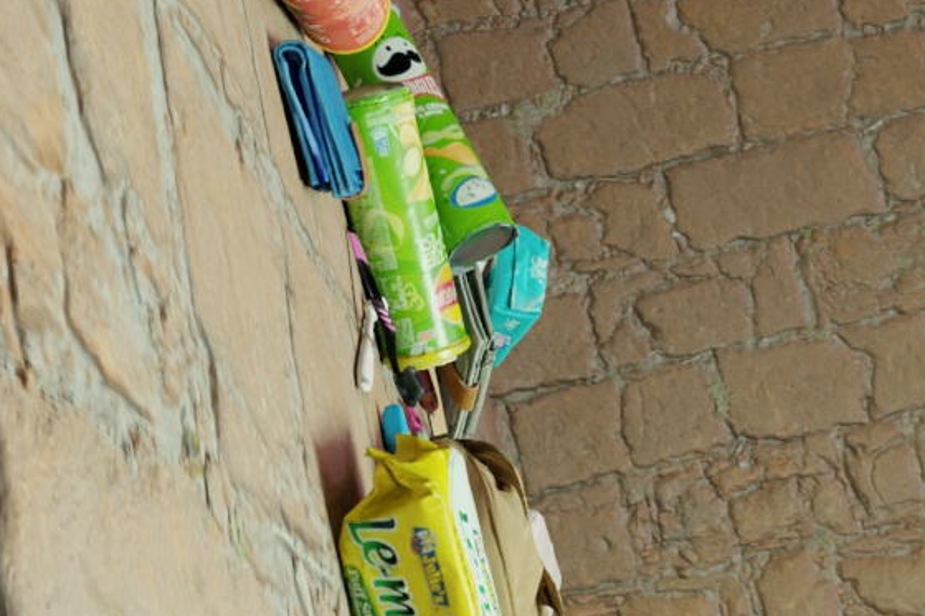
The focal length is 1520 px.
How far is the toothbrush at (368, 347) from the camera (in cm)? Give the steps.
Opposite edges: (372, 301), (365, 393)
Physical size across the line of sight ≈ 6.6 cm
Size in the image = √((372 - 365)² + (393 - 301)²) = 92 px
Distance = focal length · physical size / size in the image = 1520 · 6.6 / 92 = 109.0 cm
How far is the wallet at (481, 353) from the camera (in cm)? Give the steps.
Opposite edges: (487, 259), (460, 439)
Physical size across the line of sight ≈ 15.5 cm
Size in the image = √((487 - 460)² + (439 - 259)²) = 182 px
Distance = focal length · physical size / size in the image = 1520 · 15.5 / 182 = 129.5 cm
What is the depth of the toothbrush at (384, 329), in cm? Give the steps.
Opposite edges: (347, 230), (428, 397)
Physical size across the line of sight ≈ 13.4 cm
Size in the image = √((428 - 347)² + (397 - 230)²) = 186 px
Distance = focal length · physical size / size in the image = 1520 · 13.4 / 186 = 109.5 cm
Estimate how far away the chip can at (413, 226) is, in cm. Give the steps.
Opposite edges: (364, 86), (431, 369)
Physical size across the line of sight ≈ 22.8 cm
Size in the image = √((431 - 364)² + (369 - 86)²) = 291 px
Distance = focal length · physical size / size in the image = 1520 · 22.8 / 291 = 119.1 cm
